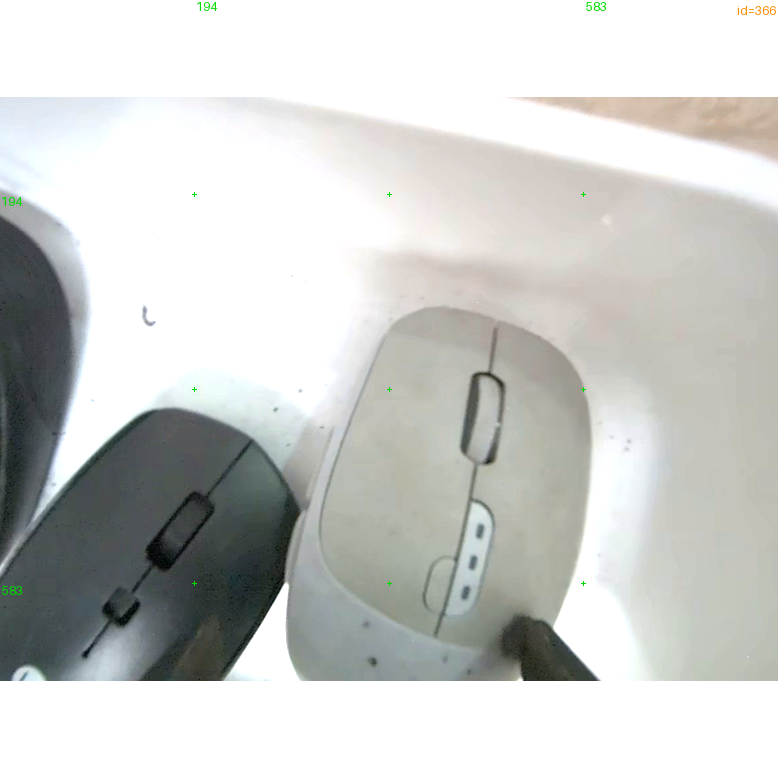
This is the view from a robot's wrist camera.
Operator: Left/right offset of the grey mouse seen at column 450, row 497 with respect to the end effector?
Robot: That's 0.6 inches to the right.
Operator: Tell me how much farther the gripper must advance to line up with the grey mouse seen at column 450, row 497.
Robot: It's 0.5 inches.
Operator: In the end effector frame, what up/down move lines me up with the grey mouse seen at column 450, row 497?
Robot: Go 1.1 inches up.
